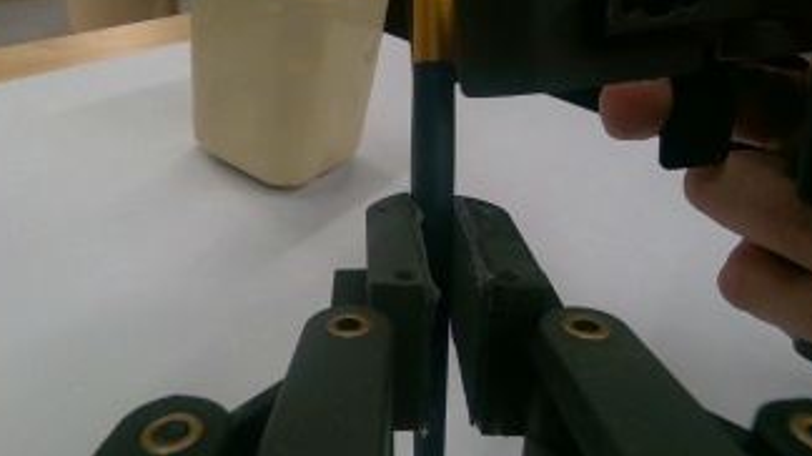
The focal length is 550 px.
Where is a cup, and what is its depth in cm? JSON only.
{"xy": [286, 6], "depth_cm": 24.8}
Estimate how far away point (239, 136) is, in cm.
29.9
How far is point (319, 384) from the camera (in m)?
0.061
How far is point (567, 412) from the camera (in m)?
0.062
